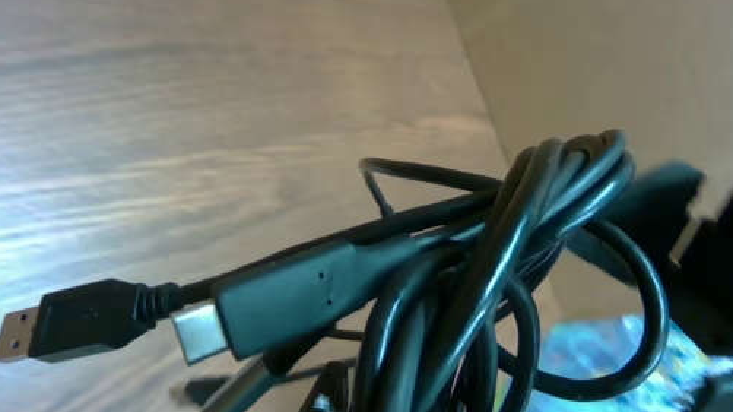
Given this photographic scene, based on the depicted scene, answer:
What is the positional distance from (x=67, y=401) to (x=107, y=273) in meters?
0.10

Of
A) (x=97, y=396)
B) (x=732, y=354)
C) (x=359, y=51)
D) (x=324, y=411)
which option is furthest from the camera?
(x=359, y=51)

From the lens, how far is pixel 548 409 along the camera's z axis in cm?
97.6

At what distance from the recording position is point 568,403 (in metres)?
0.95

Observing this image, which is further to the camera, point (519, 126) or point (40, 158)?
point (519, 126)

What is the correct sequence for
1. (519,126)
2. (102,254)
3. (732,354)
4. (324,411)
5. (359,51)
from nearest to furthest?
(324,411), (732,354), (102,254), (359,51), (519,126)

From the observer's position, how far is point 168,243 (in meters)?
0.44

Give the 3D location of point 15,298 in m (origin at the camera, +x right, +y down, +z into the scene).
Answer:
(-0.255, 0.068, 0.348)

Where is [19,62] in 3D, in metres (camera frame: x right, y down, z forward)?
(-0.282, -0.117, 0.396)

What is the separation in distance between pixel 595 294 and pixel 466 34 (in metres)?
0.55

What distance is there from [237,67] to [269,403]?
362mm

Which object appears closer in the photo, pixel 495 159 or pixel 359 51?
pixel 359 51

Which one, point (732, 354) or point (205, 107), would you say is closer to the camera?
point (732, 354)

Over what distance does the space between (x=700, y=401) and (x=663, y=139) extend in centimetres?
73.0

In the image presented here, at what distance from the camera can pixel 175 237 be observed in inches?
17.40

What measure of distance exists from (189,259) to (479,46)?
27.32 inches

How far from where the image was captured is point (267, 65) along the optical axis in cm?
57.6

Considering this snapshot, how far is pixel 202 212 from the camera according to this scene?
467mm

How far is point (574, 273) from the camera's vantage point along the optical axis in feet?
2.88

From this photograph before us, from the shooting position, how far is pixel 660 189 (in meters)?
0.21

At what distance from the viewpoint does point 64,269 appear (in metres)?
0.38

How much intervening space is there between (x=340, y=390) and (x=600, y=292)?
35.32 inches

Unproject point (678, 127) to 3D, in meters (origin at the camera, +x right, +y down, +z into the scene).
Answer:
(0.481, -0.121, 0.716)
